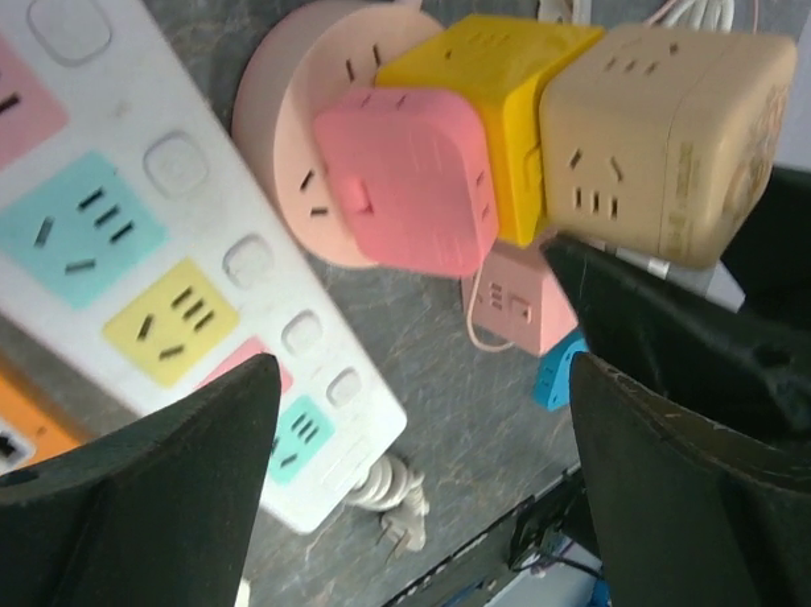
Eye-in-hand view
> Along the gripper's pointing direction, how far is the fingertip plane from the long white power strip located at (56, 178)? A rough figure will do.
That'd be 3 cm.
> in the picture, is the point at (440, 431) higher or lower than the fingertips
The point at (440, 431) is lower in the picture.
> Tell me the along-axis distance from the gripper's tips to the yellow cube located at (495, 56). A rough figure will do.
10 cm from the fingertips.
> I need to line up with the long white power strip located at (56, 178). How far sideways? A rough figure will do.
9 cm to the left, approximately.
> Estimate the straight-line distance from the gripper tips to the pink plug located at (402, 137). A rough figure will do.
Approximately 7 cm.
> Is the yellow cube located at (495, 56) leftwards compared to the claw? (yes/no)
no
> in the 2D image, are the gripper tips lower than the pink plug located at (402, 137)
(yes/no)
Yes.
